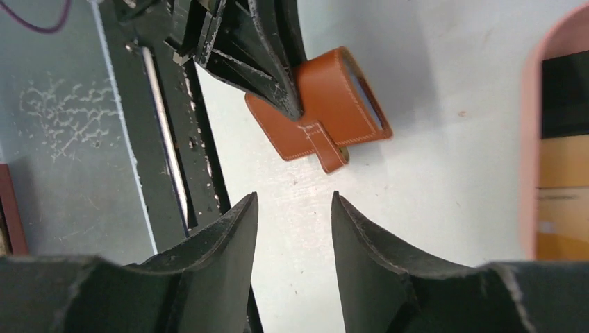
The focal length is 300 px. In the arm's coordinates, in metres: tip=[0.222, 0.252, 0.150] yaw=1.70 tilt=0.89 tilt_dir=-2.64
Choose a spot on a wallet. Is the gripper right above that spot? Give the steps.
Wallet: pixel (342, 121)
Spot straight below the gripper: (358, 173)
Offset right in the image ~ 0.002 m
Offset up in the image ~ 0.044 m
Image right, in the arm's axes = (cos(yaw), sin(yaw)) = (cos(1.70), sin(1.70)) = (-0.129, 0.992)
Image up, in the arm's axes = (-sin(yaw), cos(yaw)) = (-0.992, -0.129)
Move = offset right * image right + offset up * image up = 0.002 * (-0.129, 0.992) + 0.044 * (-0.992, -0.129) = (-0.044, -0.004) m
New position = tip + move = (0.222, 0.252) + (-0.044, -0.004) = (0.178, 0.248) m
Distance to move = sqrt((-0.044)**2 + (-0.004)**2) = 0.044 m
Lined up (within 0.02 m)? 0.044 >= 0.02, so no
